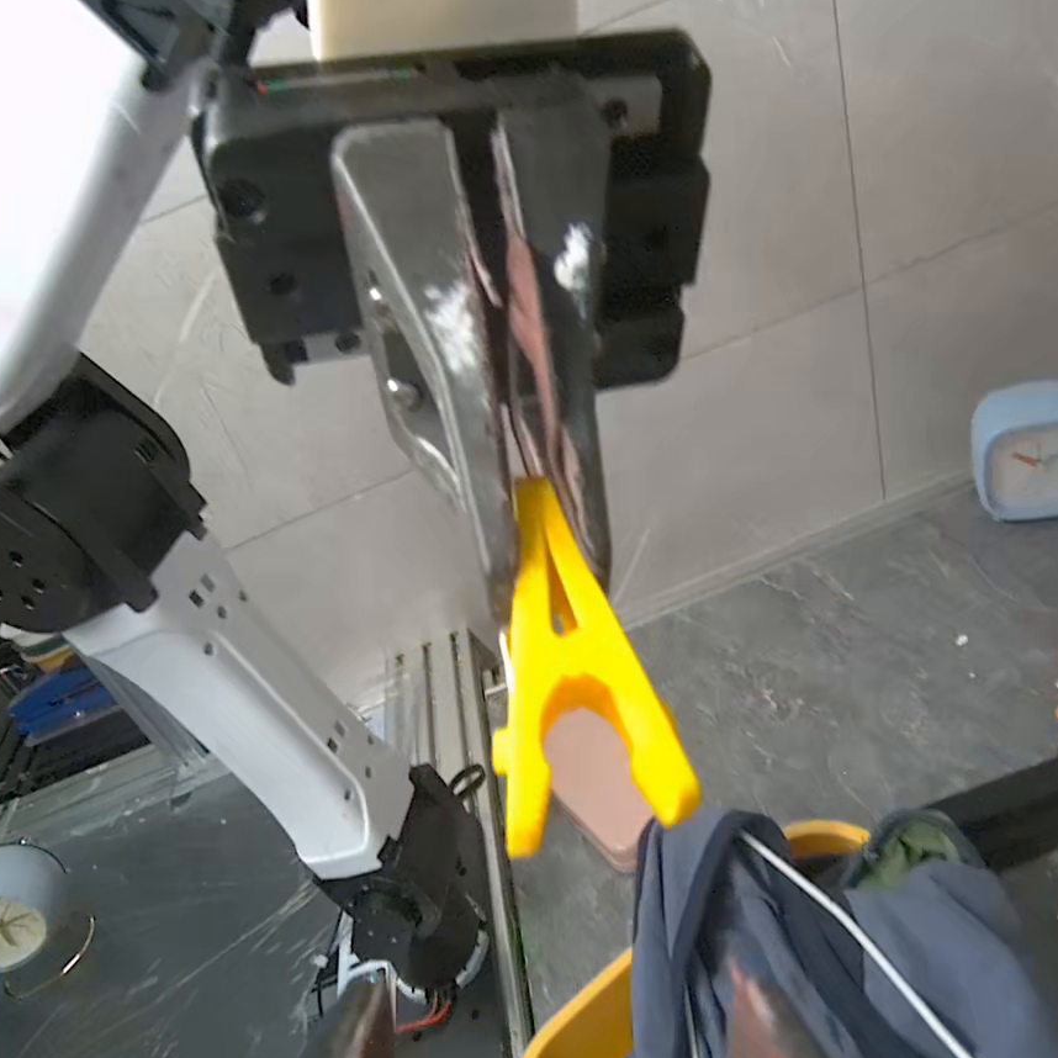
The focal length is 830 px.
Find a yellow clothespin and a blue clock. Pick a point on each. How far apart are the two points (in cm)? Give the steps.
Yellow clothespin: at (567, 644), depth ~ 12.0 cm
Blue clock: at (1036, 423), depth ~ 64.2 cm
Gap across the image ~ 37.5 cm
Depth gap = 64.2 - 12.0 = 52.2 cm
Distance = sqrt(gap across the image**2 + depth gap**2) = sqrt(37.5**2 + 52.2**2) = 64.3 cm
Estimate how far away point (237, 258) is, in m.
0.16
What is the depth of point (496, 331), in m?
0.14
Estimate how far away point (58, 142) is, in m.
0.24
